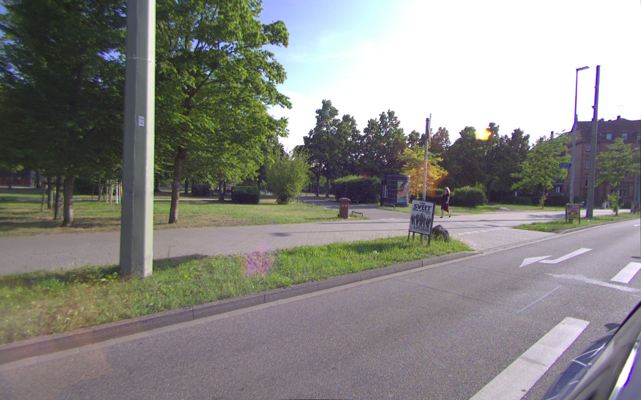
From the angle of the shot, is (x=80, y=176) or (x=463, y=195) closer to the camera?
(x=80, y=176)

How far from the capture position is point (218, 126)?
12300 mm

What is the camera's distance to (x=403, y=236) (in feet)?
32.4

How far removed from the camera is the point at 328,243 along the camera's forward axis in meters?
8.06

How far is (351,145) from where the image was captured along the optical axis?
161ft

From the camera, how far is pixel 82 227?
950 cm

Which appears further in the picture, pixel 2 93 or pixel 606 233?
pixel 606 233

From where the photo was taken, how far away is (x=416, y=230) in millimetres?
9128

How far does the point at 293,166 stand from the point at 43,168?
1986cm

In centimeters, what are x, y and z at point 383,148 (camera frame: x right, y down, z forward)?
(1028, -702, 5069)

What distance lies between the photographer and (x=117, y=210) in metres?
15.6

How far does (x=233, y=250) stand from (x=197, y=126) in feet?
14.9

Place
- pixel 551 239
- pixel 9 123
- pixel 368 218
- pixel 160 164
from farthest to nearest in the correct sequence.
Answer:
pixel 368 218 → pixel 160 164 → pixel 551 239 → pixel 9 123

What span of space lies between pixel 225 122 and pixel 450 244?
28.4 ft

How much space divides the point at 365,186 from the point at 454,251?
78.3 feet

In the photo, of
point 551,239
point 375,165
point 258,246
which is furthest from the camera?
point 375,165

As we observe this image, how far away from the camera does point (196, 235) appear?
8.61 m

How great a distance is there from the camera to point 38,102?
8.76 metres

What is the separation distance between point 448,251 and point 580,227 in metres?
12.3

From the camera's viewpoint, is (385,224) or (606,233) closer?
(385,224)

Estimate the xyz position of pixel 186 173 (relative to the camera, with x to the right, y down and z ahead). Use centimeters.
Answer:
(-465, -80, 1189)

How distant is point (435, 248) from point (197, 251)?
5.70 m

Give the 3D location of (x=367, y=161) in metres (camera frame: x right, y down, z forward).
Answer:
(7.48, -4.98, 48.89)
